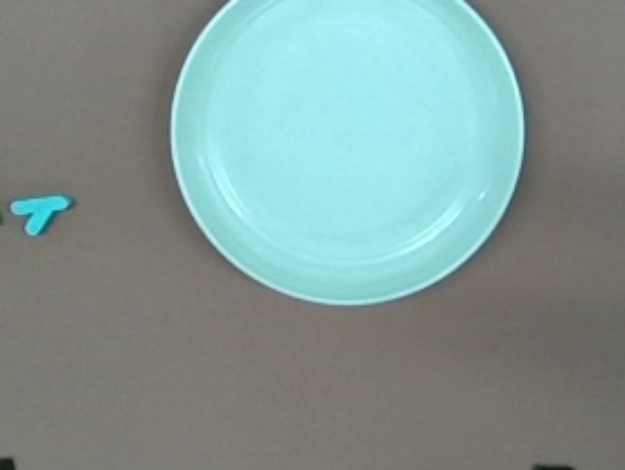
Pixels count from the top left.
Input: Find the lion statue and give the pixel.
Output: not in frame
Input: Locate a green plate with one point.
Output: (346,129)
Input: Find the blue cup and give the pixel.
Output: not found
